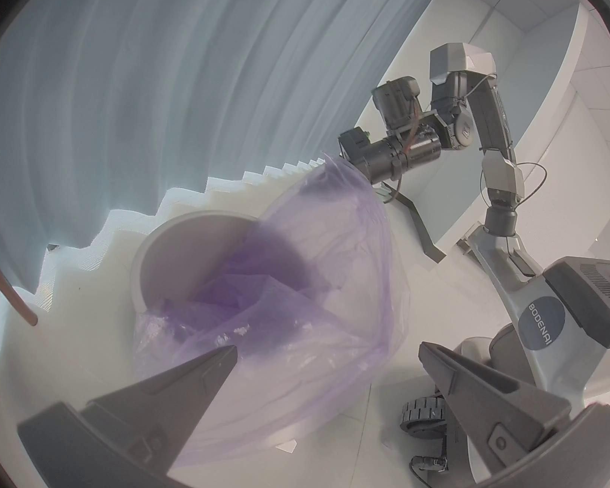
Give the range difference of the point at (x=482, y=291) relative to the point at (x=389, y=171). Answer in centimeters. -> It's 99.5 centimeters deeper.
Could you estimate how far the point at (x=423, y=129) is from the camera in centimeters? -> Around 22.3 centimeters.
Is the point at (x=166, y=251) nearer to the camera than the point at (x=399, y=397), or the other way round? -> The point at (x=166, y=251) is nearer.
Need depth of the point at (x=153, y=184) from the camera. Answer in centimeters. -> 43.2 centimeters from the camera.
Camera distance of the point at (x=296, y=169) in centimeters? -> 131.6 centimeters, roughly.
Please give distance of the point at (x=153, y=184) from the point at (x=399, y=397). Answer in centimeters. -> Estimated: 87.1 centimeters.
